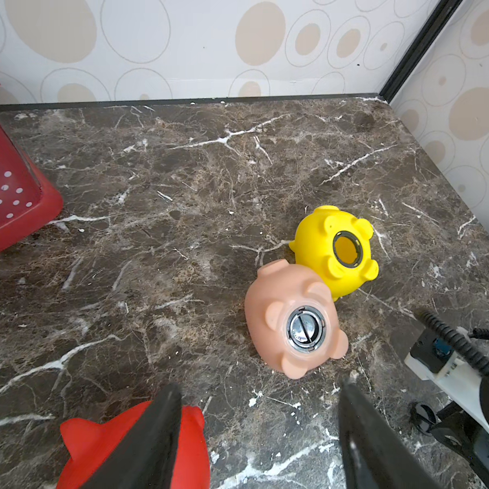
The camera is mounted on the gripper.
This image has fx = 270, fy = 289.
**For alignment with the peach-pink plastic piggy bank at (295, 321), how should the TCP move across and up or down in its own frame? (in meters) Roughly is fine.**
right: 0.04 metres and down: 0.11 metres

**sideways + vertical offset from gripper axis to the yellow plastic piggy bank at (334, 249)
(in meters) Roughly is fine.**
right: 0.09 metres and down: 0.07 metres

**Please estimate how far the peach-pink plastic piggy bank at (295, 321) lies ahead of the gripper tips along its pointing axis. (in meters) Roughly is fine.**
0.16 metres

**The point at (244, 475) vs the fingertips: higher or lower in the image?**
lower

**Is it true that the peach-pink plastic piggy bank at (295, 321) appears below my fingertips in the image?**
no

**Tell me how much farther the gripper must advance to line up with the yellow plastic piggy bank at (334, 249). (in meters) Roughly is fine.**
0.24 metres

